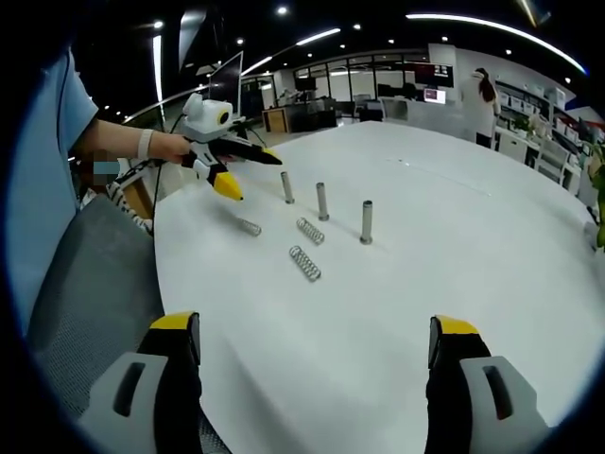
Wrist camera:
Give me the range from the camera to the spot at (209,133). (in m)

0.260 metres.

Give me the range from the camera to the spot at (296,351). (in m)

0.157 metres.

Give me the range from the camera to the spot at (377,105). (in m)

3.809 metres.

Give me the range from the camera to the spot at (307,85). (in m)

4.045 metres.

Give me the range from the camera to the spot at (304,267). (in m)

0.230 metres.

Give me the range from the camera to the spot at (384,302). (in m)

0.185 metres.

